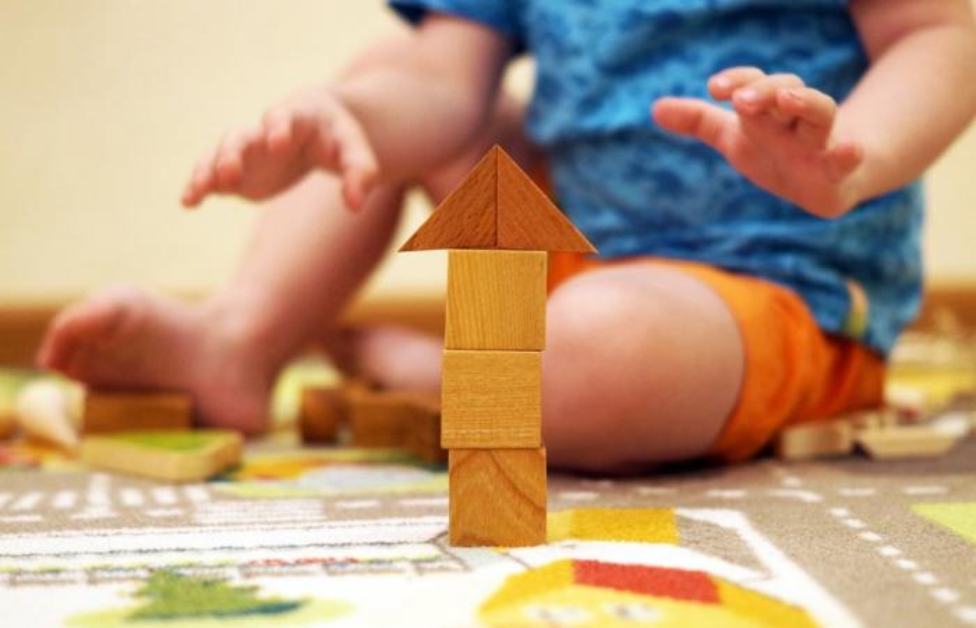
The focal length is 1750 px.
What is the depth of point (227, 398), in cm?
114.4
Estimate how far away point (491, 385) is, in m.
0.713
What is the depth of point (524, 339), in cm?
71.4
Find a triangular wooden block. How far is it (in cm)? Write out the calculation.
Location: (498, 214)
Opposite edges: (434, 212), (591, 244)
Span in the image = √((591 - 434)² + (244 - 212)²) = 160 px
Real span ≈ 6.5 cm
Distance from the camera = focal length · real span / span in the image = 1750 · 6.5 / 160 = 71.1 cm
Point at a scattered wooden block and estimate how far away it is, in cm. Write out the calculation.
Location: (165, 452)
Opposite edges: (81, 452), (240, 452)
Span in the image = 240 - 81 = 159 px
Real span ≈ 8.7 cm
Distance from the camera = focal length · real span / span in the image = 1750 · 8.7 / 159 = 95.8 cm
